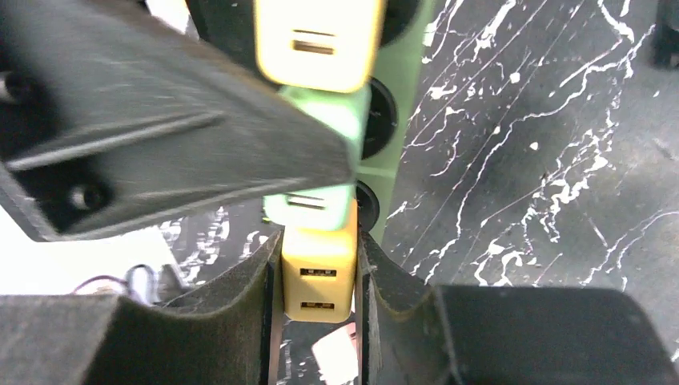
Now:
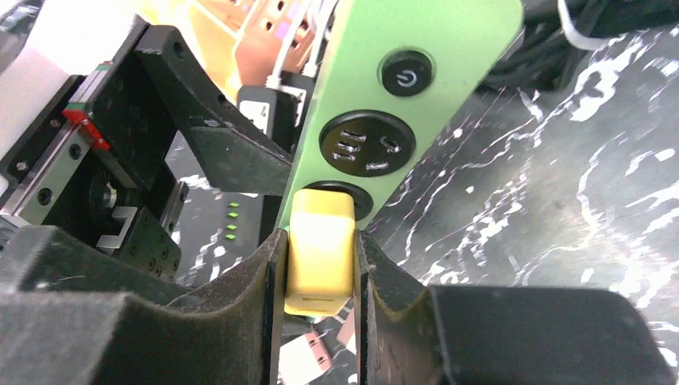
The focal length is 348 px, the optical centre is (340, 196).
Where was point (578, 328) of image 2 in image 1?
on the gripper
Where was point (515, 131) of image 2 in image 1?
[595, 61]
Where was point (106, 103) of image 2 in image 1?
moved
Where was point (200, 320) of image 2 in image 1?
on the gripper
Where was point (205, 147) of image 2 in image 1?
moved
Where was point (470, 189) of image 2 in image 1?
[535, 146]
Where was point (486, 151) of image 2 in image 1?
[555, 95]
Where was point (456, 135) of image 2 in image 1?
[513, 79]
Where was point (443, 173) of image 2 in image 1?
[498, 130]
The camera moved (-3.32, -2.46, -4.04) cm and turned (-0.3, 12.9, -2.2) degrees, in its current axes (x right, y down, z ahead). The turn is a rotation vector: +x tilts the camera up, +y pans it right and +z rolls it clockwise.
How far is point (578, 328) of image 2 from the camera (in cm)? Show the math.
Same point in image 1: it moves with the camera, so can't triangulate
Estimated depth ~ 3.2 cm
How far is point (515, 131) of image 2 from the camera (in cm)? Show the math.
Same point in image 1: (595, 61)
Lens distortion: small
Corrected for the turn = (595, 61) rotated by (0.3, -12.9, 2.2) degrees = (495, 83)
Disparity in y = 83 - 131 = -48 px
Pixels from centre = 83 - 196 = -113 px
Depth = (focal length * move down - pixels from centre * move ahead) / disparity = (348 * (-2.46) - (-113) * (-4.04)) / (-48) = (-856.08 - 456.52) / (-48) = -1312.6 / (-48) = 27.3 cm
